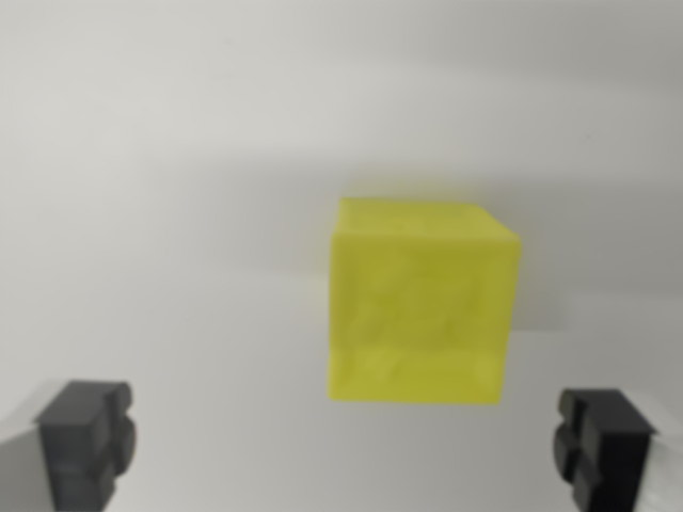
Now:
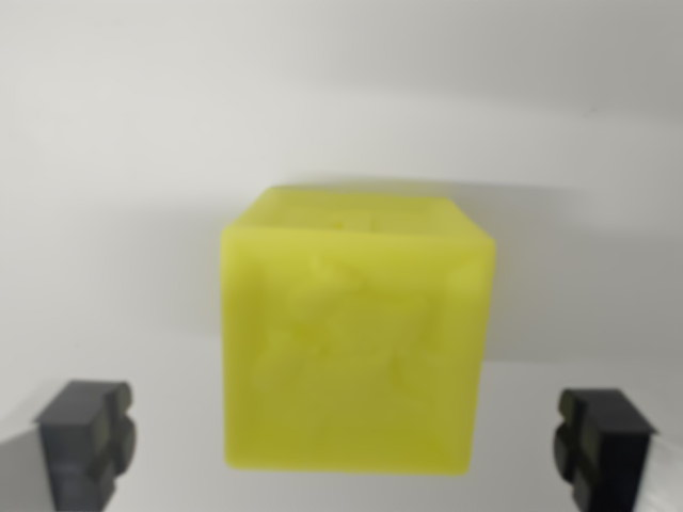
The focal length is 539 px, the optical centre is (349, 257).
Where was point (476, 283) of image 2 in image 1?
[503, 268]
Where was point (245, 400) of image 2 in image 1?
[342, 351]
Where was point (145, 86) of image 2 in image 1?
[252, 126]
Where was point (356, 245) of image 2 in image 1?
[421, 244]
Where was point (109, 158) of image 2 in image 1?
[223, 179]
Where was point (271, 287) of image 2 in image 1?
[362, 273]
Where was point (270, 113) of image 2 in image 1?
[344, 144]
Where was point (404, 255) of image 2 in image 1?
[454, 250]
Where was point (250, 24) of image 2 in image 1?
[330, 79]
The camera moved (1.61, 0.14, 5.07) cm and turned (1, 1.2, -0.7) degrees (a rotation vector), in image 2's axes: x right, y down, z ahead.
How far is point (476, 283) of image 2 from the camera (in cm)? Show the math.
Match in image 1: (503, 268)
Lens distortion: small
With the camera's turn undone = (503, 268) rotated by (-1, -1.2, 0.7) degrees = (491, 279)
Parallax in x = 491 − 476 = 15 px
Pixels from centre = 491 − 349 = 142 px
Depth = (focal length × move right − pixels from centre × move ahead) / parallax = (539 × 1.61 − 142 × 5.07) / 15 = (867.79 − 719.94) / 15 = 147.85 / 15 = 9.9 cm
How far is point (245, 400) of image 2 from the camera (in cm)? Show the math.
Match in image 1: (342, 351)
Lens distortion: small
With the camera's turn undone = (342, 351) rotated by (-1, -1.2, 0.7) degrees = (329, 361)
Parallax in x = 329 − 245 = 84 px
Pixels from centre = 329 − 349 = -20 px
Depth = (focal length × move right − pixels from centre × move ahead) / parallax = (539 × 1.61 − (-20) × 5.07) / 84 = (867.79 − (-101.4)) / 84 = 969.19 / 84 = 11.5 cm
